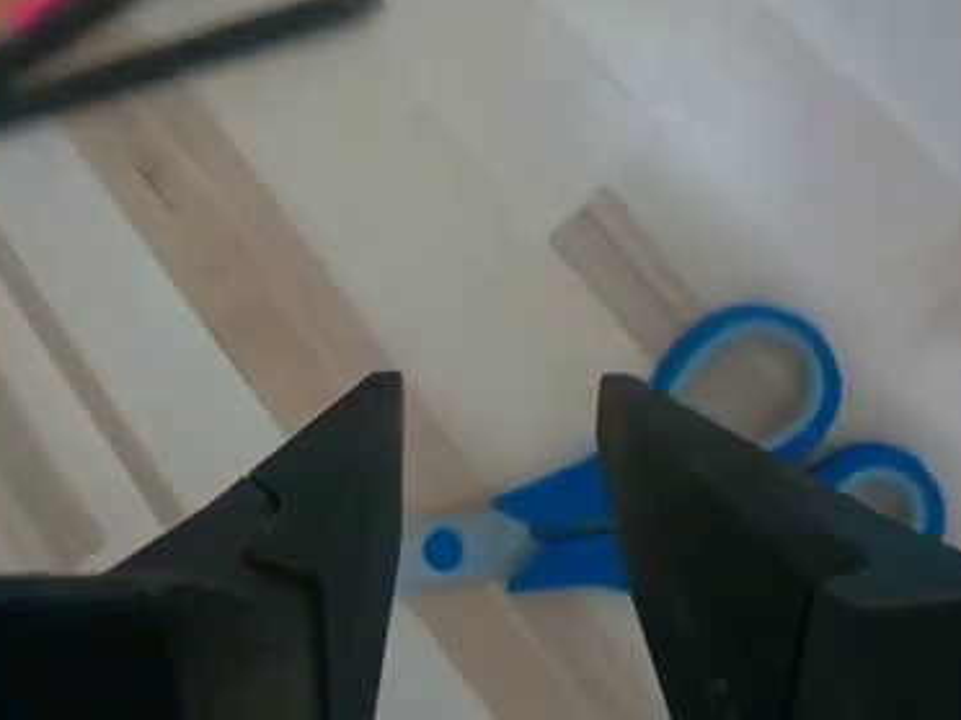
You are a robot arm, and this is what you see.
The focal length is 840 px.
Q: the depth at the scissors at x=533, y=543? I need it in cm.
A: The camera is 21.2 centimetres from the scissors at x=533, y=543.
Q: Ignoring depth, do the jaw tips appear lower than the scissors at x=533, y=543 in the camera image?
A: No.
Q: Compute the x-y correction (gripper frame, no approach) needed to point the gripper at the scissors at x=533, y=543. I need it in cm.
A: Aligning the claw with the scissors at x=533, y=543 in the end effector's frame takes 1.7 centimetres to the right and 8.5 centimetres down.
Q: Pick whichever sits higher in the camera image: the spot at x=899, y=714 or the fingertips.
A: The fingertips are higher in the camera image.
